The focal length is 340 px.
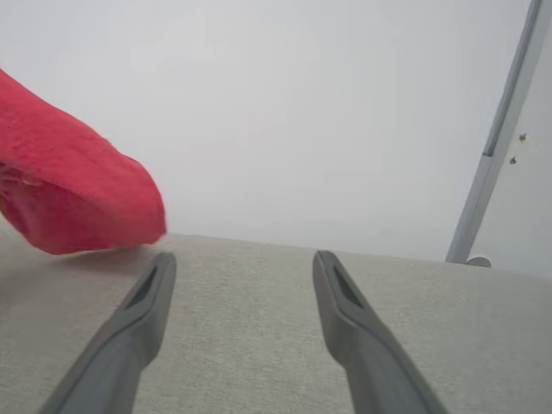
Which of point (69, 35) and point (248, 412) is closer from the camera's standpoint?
point (248, 412)

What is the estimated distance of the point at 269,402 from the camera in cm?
21.7

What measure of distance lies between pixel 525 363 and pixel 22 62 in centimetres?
68.3

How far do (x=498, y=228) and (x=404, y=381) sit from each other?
0.653 metres

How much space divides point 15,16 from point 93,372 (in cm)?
58.0

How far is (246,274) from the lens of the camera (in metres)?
0.340

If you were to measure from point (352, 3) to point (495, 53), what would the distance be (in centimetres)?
19.9

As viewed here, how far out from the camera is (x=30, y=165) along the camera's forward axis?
0.195m

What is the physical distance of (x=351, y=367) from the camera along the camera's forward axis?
7.8cm

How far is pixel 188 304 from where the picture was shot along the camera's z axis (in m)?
0.292

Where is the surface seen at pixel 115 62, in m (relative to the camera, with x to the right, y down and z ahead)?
(-0.232, -0.209, 0.459)

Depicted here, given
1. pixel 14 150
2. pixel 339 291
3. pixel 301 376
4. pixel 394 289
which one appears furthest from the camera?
pixel 394 289

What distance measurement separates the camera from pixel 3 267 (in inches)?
12.72

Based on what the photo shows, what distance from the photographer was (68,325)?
0.839ft

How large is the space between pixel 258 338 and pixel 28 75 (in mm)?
511

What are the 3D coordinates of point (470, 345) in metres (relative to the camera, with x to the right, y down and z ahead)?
(0.153, 0.110, 0.285)

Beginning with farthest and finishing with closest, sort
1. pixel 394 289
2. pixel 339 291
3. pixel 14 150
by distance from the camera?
pixel 394 289, pixel 14 150, pixel 339 291

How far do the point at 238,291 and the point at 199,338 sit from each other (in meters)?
0.065

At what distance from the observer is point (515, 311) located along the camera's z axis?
0.333 m

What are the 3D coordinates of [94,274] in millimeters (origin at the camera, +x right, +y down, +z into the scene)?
(-183, 68, 321)

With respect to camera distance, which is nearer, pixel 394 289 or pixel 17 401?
pixel 17 401

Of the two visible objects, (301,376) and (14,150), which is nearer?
(14,150)

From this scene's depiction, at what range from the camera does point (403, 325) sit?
0.296 m
